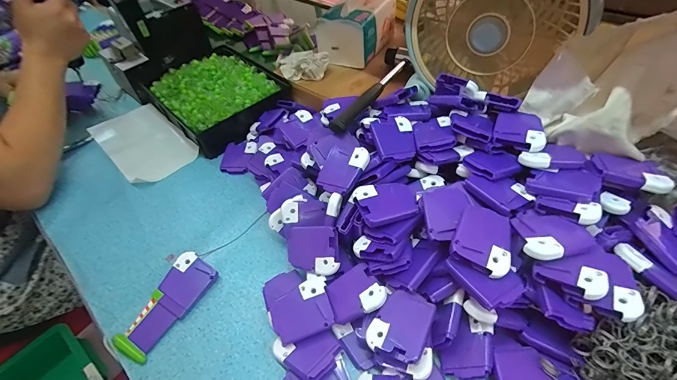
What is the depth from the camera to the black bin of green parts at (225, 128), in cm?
62.6
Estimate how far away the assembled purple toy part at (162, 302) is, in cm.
38.3
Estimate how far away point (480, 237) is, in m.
0.309
